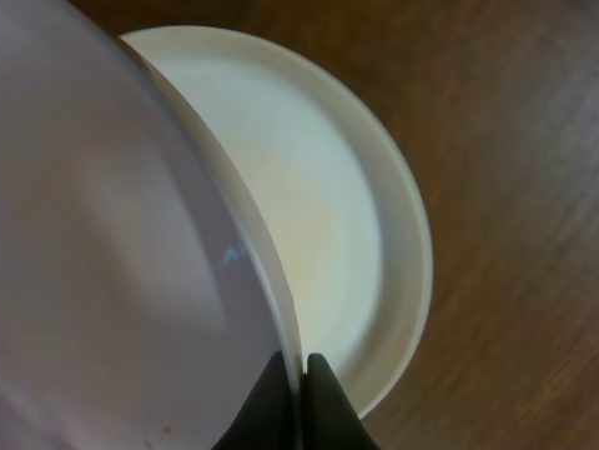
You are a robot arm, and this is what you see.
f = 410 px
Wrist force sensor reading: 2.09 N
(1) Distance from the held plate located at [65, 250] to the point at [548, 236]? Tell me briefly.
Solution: Somewhere around 17.5 centimetres.
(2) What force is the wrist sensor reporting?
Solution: 2.09 N
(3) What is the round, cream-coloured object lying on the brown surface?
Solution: A plate or shallow dish
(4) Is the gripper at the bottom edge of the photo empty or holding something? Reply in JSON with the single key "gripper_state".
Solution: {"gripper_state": "holding something"}
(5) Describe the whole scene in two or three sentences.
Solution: A dark gripper at the bottom of the view is holding the rim of a pale, greyish dish that fills much of the left side. Behind it, a round cream-coloured plate rests on a brown, wood-like surface. The picture is somewhat blurry.
